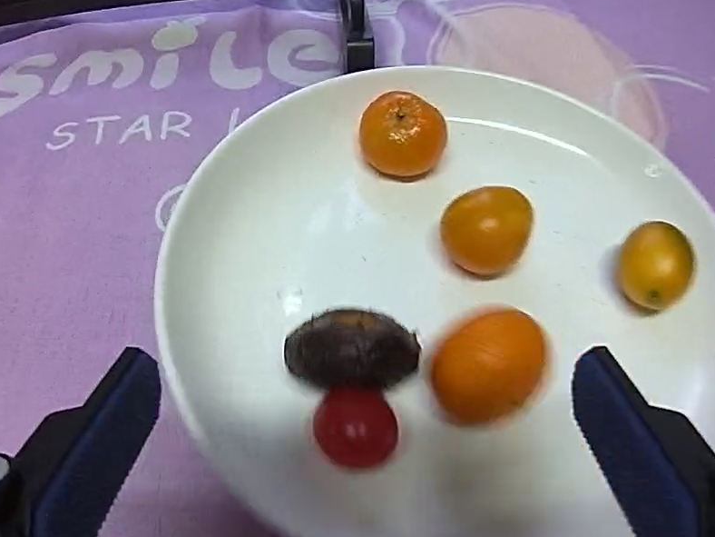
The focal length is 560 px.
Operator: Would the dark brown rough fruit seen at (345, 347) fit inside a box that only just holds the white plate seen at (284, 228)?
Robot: yes
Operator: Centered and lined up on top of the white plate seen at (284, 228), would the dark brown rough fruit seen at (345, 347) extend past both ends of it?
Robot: no
